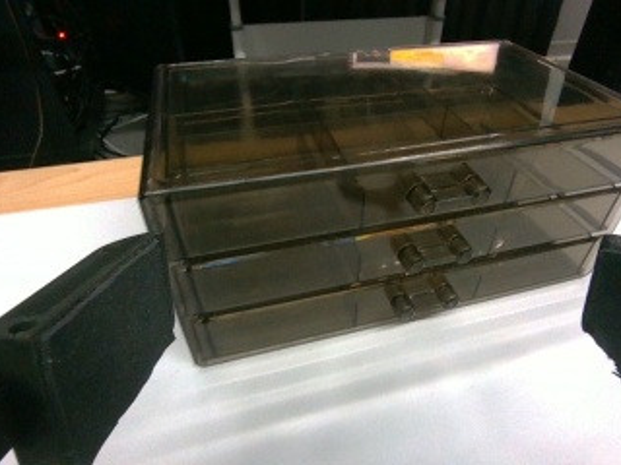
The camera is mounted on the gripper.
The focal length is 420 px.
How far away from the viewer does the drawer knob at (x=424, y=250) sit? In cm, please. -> 19.7 centimeters or so.
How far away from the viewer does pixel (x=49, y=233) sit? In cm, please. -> 29.6 centimeters or so.
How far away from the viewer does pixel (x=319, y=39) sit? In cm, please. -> 153.3 centimeters or so.
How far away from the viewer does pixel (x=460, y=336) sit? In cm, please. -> 22.1 centimeters or so.
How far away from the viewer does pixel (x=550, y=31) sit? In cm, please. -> 213.1 centimeters or so.
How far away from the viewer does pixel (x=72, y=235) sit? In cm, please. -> 29.4 centimeters or so.
